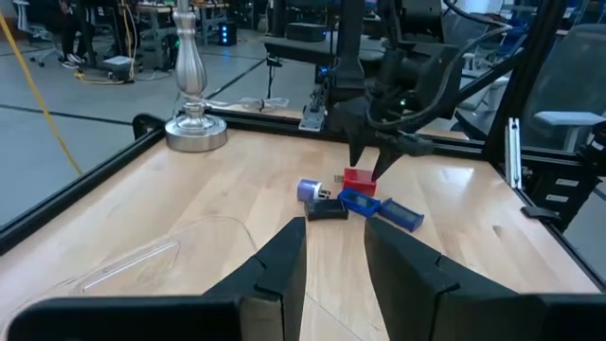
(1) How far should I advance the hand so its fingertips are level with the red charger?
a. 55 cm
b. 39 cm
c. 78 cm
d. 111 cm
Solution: b
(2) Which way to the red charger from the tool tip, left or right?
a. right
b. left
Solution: a
